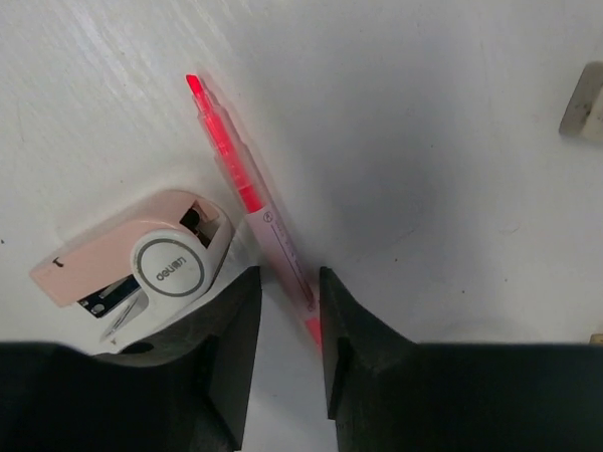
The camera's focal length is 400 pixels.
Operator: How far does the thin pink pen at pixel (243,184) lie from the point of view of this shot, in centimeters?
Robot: 12.9cm.
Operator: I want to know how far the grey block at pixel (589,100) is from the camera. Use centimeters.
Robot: 10.9cm.
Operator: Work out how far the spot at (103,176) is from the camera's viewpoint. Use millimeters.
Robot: 135mm.
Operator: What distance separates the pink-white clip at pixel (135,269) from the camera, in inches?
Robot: 4.8in.
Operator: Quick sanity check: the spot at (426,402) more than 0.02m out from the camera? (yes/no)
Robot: Yes.
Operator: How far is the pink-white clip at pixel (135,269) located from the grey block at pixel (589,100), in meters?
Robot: 0.141m.
